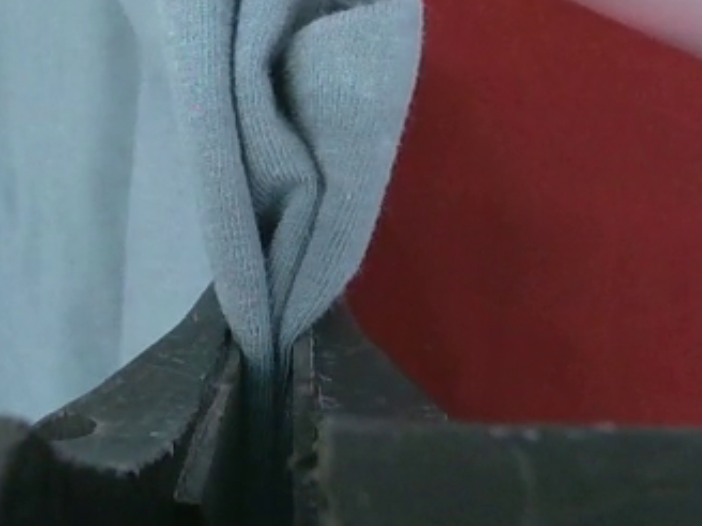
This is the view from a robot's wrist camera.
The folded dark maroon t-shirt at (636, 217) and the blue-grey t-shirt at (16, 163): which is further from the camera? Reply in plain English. The farther one is the folded dark maroon t-shirt.
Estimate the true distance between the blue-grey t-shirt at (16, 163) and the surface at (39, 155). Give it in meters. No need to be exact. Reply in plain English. Somewhere around 0.01 m.
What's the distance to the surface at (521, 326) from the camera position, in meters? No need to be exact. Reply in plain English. That's 0.29 m.
